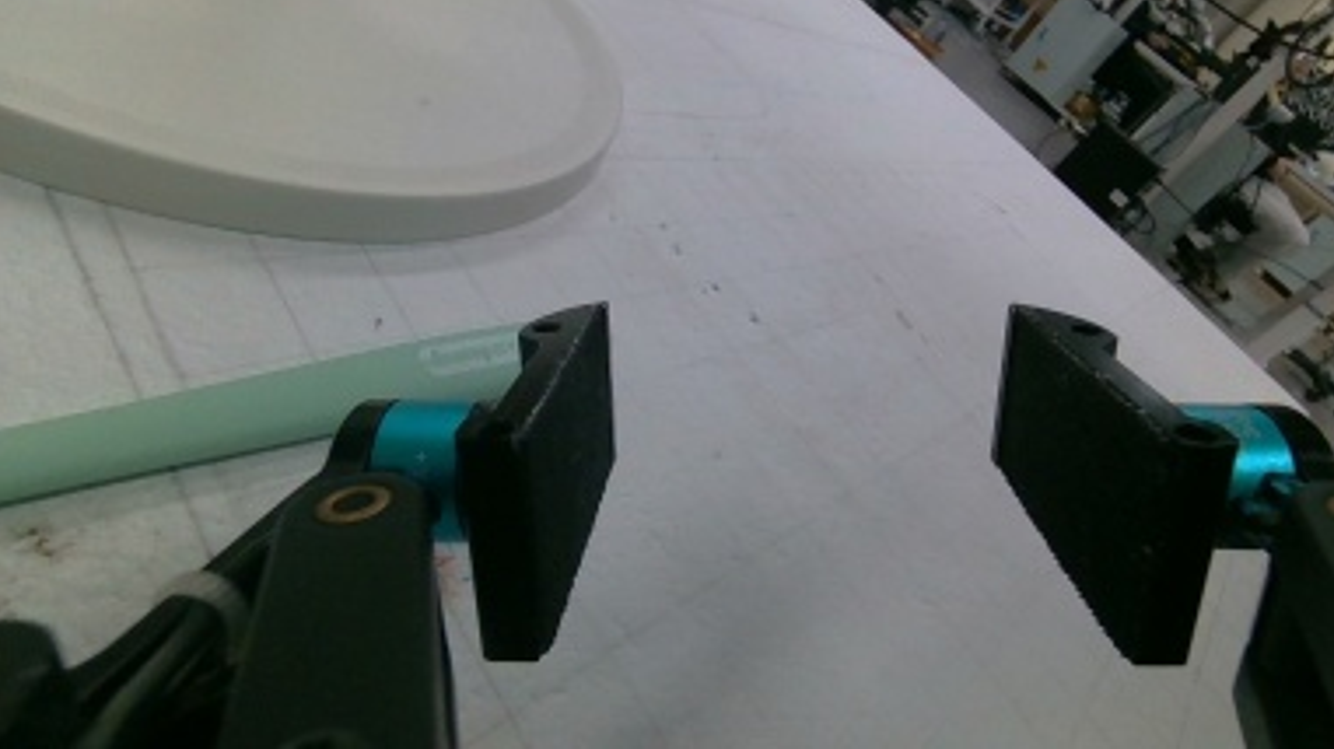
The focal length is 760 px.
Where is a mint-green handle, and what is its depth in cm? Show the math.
Position in the image: (264, 411)
Opposite edges: (247, 380), (261, 445)
Size in the image = sqrt((261 - 247)**2 + (445 - 380)**2) = 66 px
True size ~ 1.0 cm
Depth = focal length * true size / size in the image = 760 * 1.0 / 66 = 11.5 cm
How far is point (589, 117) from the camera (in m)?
0.227
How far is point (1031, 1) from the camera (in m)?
4.659
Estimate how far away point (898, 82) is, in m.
0.517
